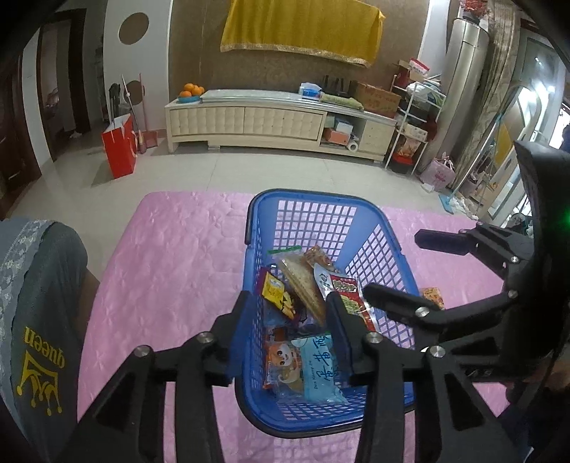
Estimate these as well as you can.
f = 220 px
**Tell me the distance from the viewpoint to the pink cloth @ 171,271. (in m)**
0.313 metres.

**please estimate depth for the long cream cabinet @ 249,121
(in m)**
1.331 metres.

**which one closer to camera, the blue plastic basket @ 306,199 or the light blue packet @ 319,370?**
The light blue packet.

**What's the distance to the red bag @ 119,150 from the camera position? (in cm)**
101.9 centimetres.

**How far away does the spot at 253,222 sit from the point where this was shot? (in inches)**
9.2 inches.

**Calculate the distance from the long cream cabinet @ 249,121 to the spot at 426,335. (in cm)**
154.6 centimetres.

